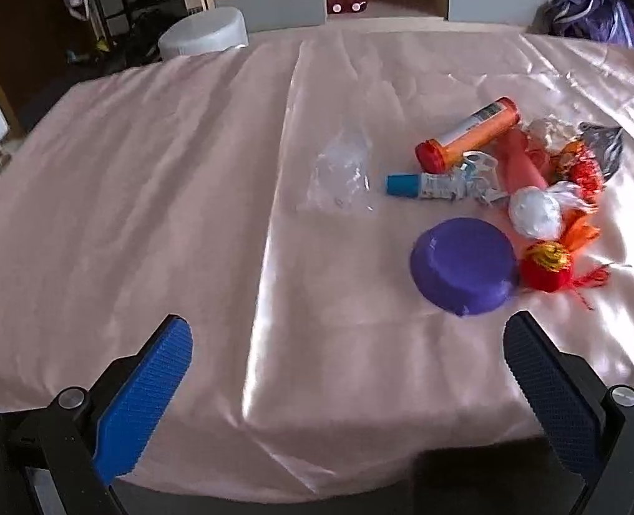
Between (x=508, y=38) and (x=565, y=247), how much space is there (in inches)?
16.83

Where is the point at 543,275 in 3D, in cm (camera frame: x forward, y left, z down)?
(20.9, -13.9, 1.5)

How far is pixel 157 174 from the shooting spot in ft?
1.135

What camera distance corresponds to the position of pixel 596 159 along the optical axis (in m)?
0.254

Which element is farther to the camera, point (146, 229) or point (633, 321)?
point (146, 229)

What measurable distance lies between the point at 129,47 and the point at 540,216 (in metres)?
2.082

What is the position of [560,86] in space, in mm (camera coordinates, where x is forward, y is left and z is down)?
(370, -298, -204)

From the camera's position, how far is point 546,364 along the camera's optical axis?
82 mm

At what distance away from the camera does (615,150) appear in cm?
25.7

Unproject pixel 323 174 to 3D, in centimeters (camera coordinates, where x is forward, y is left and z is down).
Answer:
(31.4, -0.5, -6.9)

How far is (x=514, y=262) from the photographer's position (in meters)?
0.225

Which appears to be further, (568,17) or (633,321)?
(568,17)

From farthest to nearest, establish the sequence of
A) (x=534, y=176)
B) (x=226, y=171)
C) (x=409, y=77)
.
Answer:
(x=409, y=77) > (x=226, y=171) > (x=534, y=176)

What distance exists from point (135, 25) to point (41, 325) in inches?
78.36

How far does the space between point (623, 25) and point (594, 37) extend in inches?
8.05

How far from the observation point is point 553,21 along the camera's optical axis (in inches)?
44.86

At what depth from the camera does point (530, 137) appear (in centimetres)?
27.5

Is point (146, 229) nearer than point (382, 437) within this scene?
No

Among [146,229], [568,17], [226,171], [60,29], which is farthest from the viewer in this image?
[60,29]

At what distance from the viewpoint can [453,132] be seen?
10.98 inches

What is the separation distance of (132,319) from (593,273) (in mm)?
325

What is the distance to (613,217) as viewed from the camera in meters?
0.245

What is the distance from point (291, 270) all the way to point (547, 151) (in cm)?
21.8
